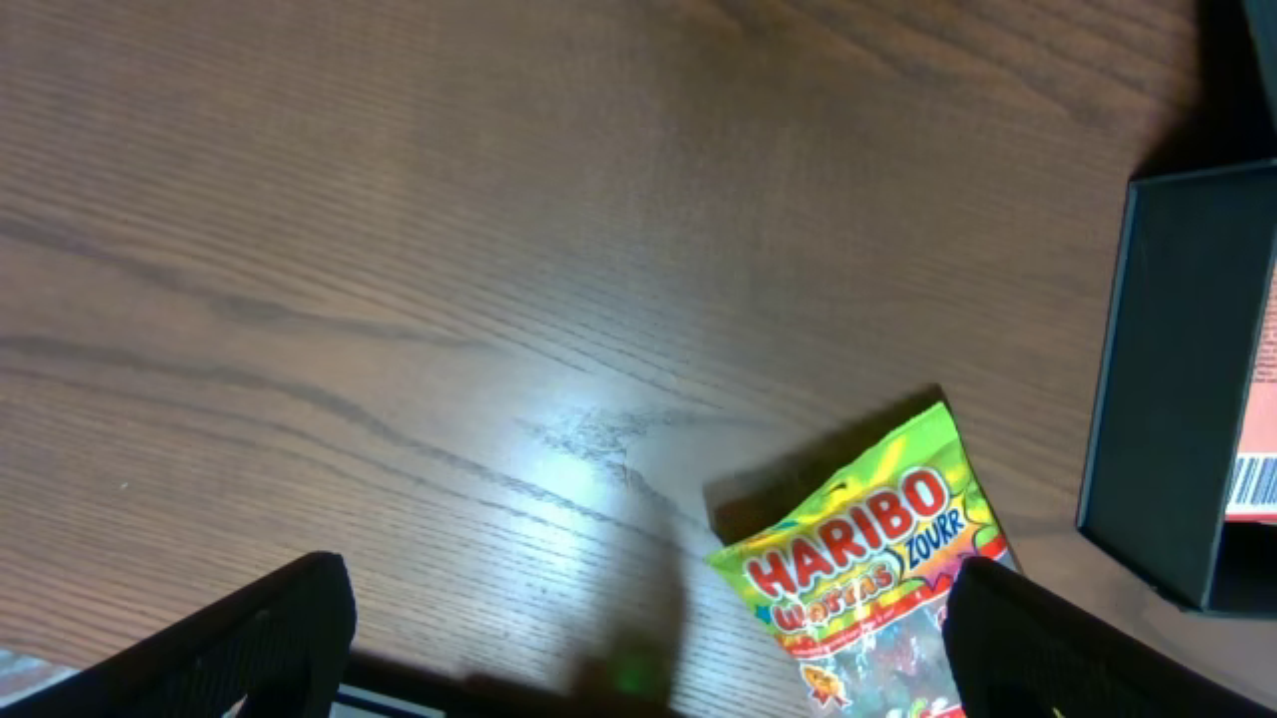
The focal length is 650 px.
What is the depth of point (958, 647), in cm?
9.2
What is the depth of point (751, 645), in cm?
36.6
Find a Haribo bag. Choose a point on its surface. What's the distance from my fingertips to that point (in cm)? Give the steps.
Where the fingertips would meet: pixel (636, 589), depth ≈ 9.5 cm
Haribo bag: pixel (841, 577), depth ≈ 32.5 cm
Forward = object depth − fingertip depth = 32.5 − 9.5 = 23.0 cm
Right of the fingertips ≈ 10.1 cm
Down from the fingertips ≈ 7.5 cm
Straight-line distance = √(forward² + right² + down²) = √(23.0² + 10.1² + 7.5²) = 26.2 cm
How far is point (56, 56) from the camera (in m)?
0.325
